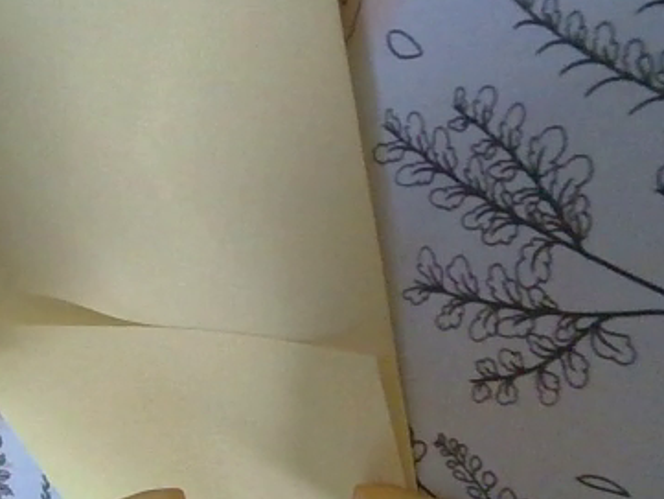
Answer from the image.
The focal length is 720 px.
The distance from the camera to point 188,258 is 10.4 centimeters.
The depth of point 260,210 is 9.5 centimeters.
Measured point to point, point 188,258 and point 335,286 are 2.5 centimeters apart.
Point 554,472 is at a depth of 7.9 centimeters.
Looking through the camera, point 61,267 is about 12.2 centimeters away.
